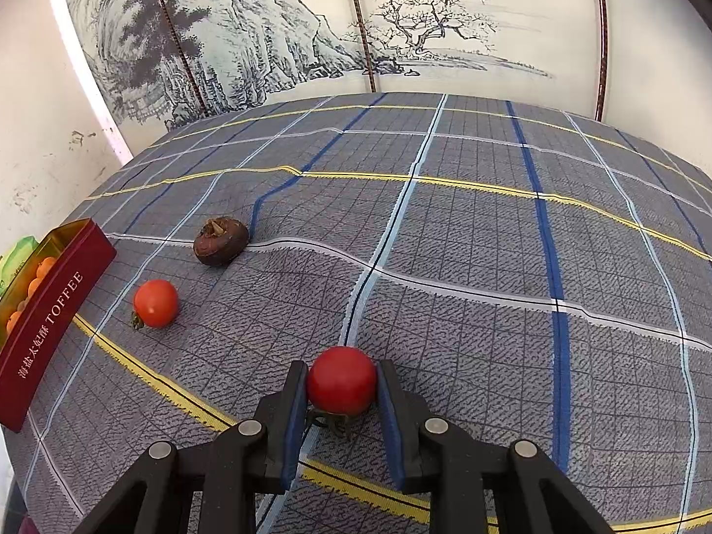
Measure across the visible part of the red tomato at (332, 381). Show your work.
Real span ~ 2.7 cm
Endpoints: (310, 367), (370, 406)
Span in pixels = sqrt((370 - 310)**2 + (406 - 367)**2) = 72 px
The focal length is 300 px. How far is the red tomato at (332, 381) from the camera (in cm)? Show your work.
Distance from the camera = focal length * real span / span in pixels = 300 * 2.7 / 72 = 11.2 cm
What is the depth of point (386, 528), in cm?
8.7
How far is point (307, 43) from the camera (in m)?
0.50
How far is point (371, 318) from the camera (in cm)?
14.1
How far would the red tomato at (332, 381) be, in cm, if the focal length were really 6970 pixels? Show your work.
Distance from the camera = focal length * real span / span in pixels = 6970 * 2.7 / 72 = 261.4 cm
